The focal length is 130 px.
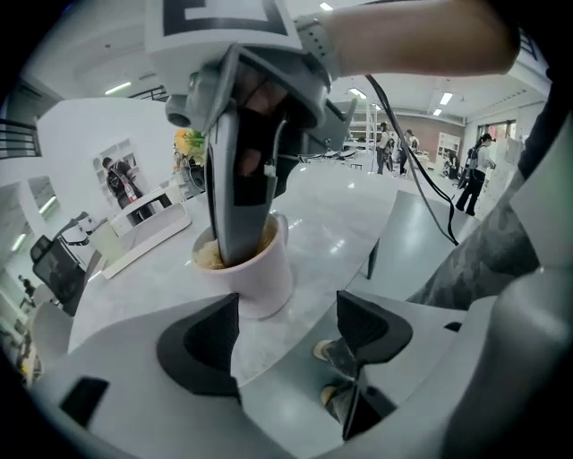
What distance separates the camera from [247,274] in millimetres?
103

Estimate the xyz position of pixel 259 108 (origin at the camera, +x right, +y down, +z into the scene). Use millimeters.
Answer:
(-17, -71, 64)

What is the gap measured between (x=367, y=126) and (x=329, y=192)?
2.72 meters

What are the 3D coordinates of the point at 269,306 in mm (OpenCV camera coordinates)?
(-18, 77, 122)

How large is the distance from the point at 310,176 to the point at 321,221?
1.083 feet

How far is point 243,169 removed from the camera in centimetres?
7.7

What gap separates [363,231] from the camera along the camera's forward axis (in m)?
0.23

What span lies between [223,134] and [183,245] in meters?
0.30

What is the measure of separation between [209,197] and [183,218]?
0.28m

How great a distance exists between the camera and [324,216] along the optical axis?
286 millimetres

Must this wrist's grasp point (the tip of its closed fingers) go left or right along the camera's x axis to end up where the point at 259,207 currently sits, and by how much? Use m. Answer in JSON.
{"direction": "left", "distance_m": 0.028}

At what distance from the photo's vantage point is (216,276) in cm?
9.7

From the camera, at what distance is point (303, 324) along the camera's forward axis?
128mm

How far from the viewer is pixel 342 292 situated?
64mm

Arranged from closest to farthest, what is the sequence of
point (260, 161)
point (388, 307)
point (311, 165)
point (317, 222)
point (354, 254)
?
point (388, 307), point (260, 161), point (354, 254), point (317, 222), point (311, 165)

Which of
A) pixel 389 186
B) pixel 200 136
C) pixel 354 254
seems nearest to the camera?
pixel 354 254

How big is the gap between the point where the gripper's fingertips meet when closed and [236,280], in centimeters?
5.2

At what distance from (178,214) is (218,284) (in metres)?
0.44

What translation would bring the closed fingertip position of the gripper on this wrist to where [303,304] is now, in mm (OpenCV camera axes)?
(10, 36, 36)

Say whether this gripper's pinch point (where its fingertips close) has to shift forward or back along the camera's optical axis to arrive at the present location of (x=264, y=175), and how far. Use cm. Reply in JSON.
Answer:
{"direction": "back", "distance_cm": 2.7}

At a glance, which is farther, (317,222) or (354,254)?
(317,222)

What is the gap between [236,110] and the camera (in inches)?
2.19

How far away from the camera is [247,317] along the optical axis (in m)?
0.14

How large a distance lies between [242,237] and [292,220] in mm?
195

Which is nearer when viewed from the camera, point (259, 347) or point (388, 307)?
point (388, 307)

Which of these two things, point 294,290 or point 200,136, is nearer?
point 294,290

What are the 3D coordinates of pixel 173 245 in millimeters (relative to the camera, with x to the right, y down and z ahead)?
(-278, 42, 268)
